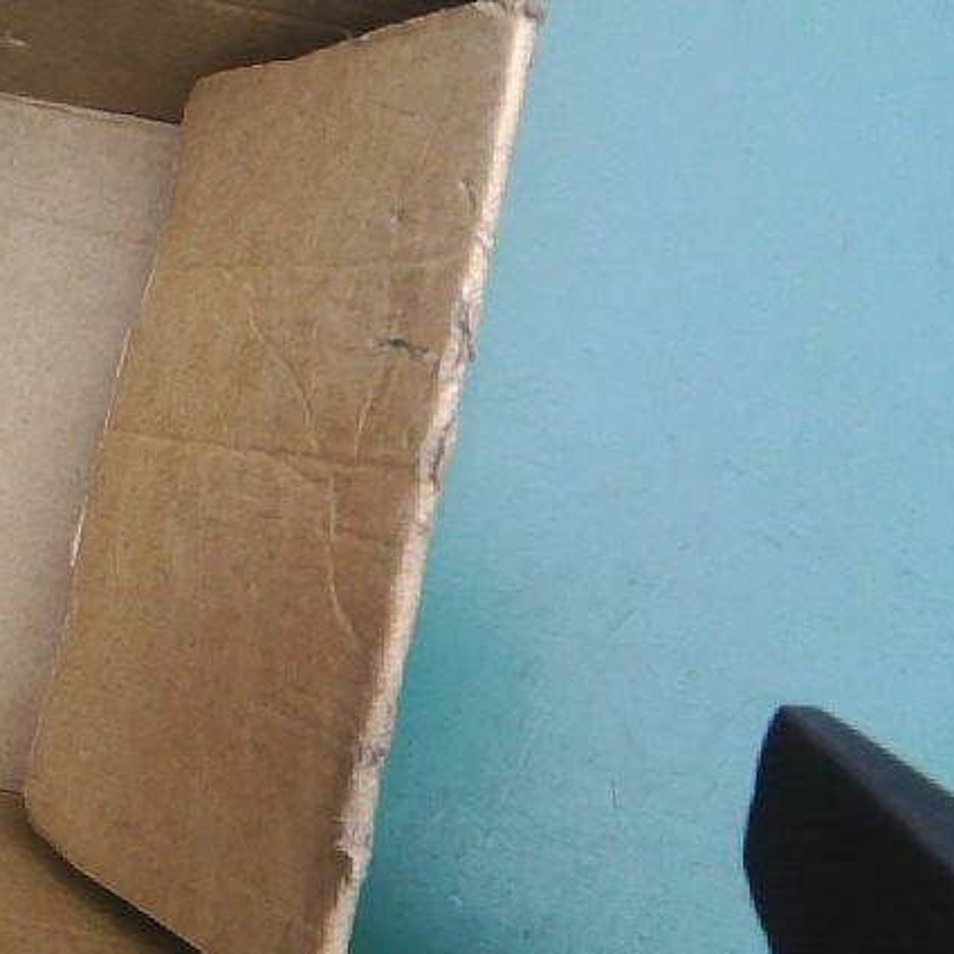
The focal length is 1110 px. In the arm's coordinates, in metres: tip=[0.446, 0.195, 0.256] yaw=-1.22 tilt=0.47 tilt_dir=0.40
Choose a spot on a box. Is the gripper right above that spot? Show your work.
Box: pixel (48, 391)
Where the gripper would land: (365, 720)
Gap right in the picture ≈ -0.083 m
Gap up in the picture ≈ 0.072 m
Picture right, in the arm's axes = (cos(yaw), sin(yaw)) = (cos(-1.22), sin(-1.22)) = (0.344, -0.939)
Picture up, in the arm's axes = (-sin(yaw), cos(yaw)) = (0.939, 0.344)
Move = gap right × picture right + gap up × picture up = -0.083 × (0.344, -0.939) + 0.072 × (0.939, 0.344) = (0.039, 0.103) m
New position = tip + move = (0.446, 0.195) + (0.039, 0.103) = (0.485, 0.298) m
Length of the move = √(0.039² + 0.103²) = 0.110 m
Lined up (within 0.02 m)? 0.110 ≥ 0.02, so no
